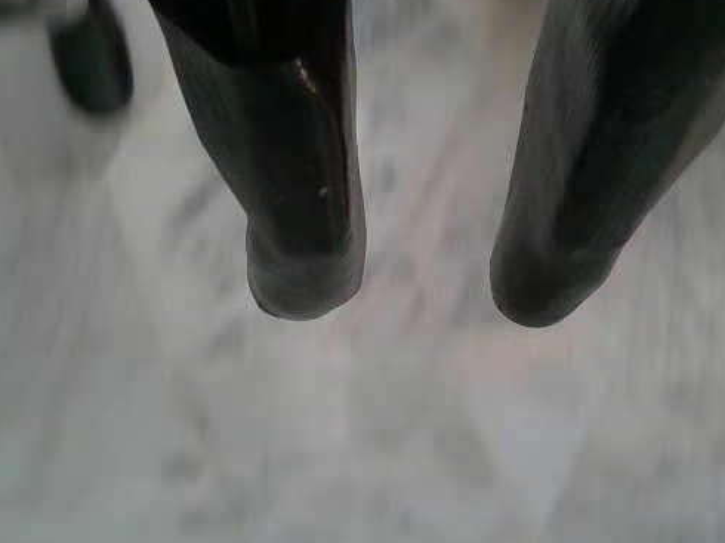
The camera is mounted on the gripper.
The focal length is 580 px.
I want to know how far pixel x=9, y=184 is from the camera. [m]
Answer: about 0.593 metres
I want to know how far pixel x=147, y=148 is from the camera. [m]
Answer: about 0.618 metres
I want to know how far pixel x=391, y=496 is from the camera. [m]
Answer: about 0.735 metres
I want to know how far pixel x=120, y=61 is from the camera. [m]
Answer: about 0.581 metres
